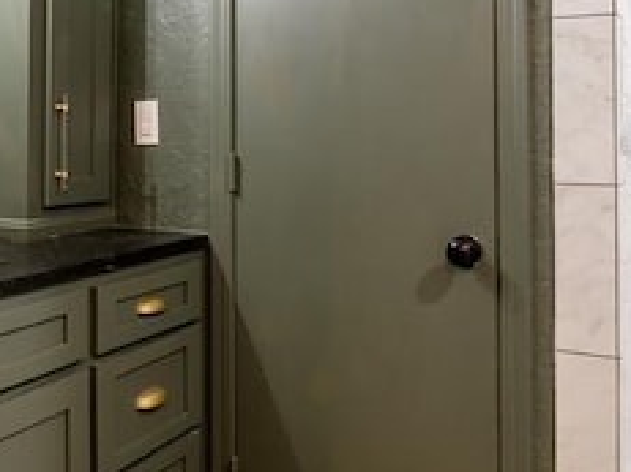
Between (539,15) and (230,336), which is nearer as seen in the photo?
(539,15)

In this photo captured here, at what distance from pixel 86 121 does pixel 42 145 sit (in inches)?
7.0

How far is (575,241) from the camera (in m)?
1.81

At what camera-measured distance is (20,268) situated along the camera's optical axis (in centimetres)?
163

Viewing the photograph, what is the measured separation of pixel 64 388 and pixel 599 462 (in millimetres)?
1163

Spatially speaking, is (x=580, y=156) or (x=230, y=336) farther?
(x=230, y=336)

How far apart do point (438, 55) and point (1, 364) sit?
46.9 inches

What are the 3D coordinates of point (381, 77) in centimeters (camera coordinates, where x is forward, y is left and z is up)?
(195, -16, 40)

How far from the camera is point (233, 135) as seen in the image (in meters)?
2.13

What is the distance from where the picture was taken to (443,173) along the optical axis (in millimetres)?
1925

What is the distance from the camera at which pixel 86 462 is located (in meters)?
1.80

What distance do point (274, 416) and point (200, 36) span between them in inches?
41.3

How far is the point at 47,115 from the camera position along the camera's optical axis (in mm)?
2038

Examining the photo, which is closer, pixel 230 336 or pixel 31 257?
pixel 31 257

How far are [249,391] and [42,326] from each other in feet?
2.36

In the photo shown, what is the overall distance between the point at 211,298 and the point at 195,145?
43 cm

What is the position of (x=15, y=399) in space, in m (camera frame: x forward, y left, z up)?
(1.59, 0.60, -0.32)

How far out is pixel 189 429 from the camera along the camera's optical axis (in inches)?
85.6

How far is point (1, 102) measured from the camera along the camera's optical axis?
2.02m

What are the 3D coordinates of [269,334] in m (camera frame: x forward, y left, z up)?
(2.16, 0.13, -0.25)

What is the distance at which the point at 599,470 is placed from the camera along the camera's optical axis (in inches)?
72.6
